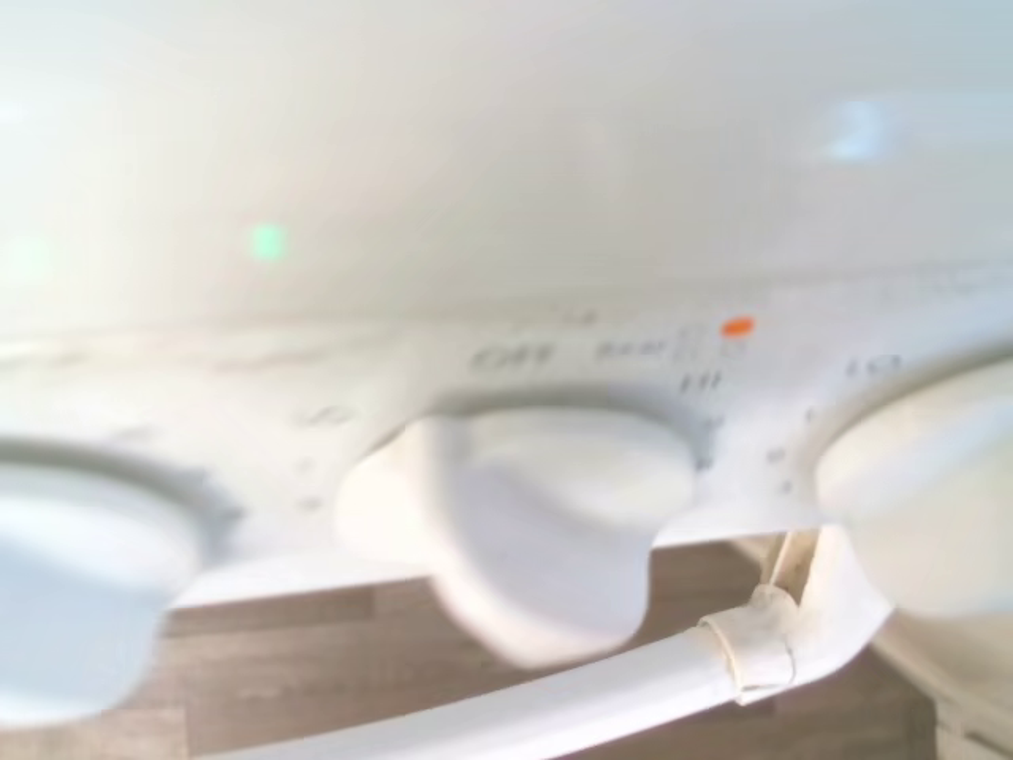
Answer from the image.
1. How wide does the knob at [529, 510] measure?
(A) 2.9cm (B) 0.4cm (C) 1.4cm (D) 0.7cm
(A)
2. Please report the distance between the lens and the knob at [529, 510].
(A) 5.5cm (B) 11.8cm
(B)
